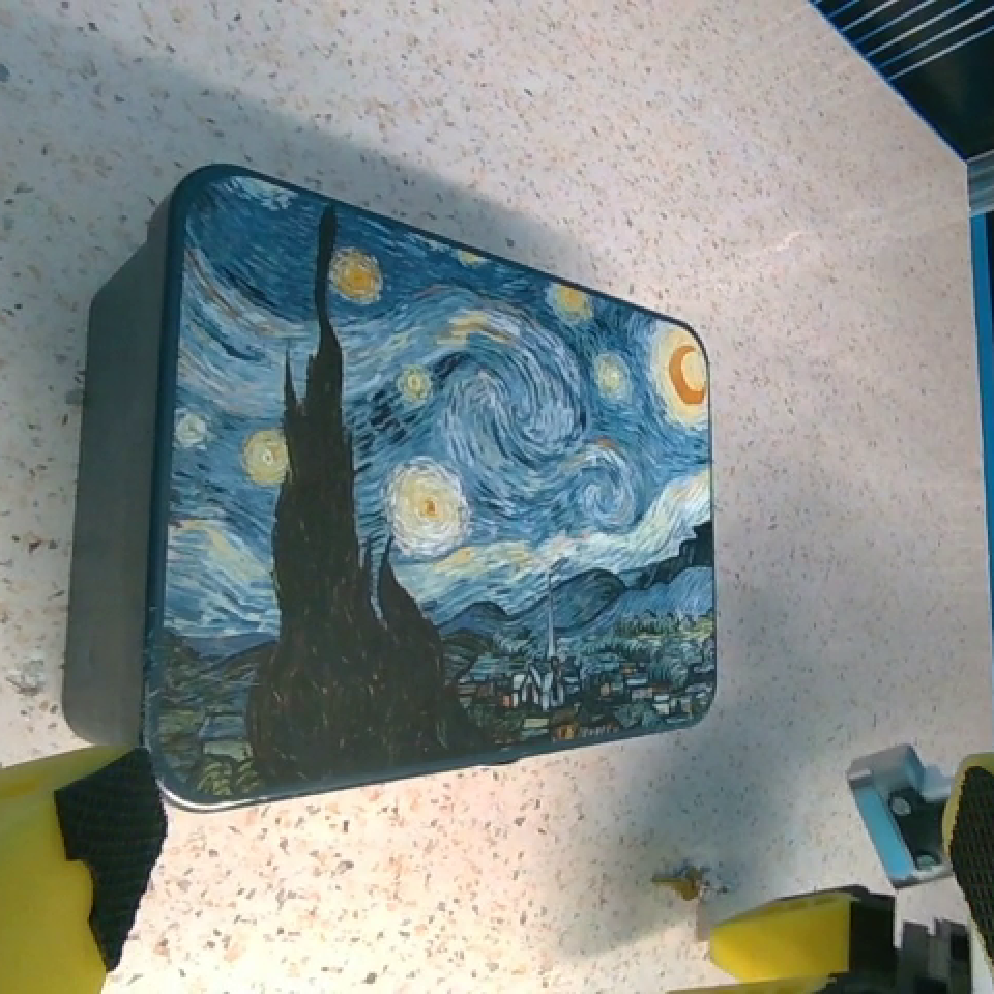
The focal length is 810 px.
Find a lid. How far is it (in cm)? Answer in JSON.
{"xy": [433, 495], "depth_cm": 19.1}
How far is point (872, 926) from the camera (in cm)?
31.6
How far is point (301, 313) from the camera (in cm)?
17.2
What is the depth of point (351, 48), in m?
0.275
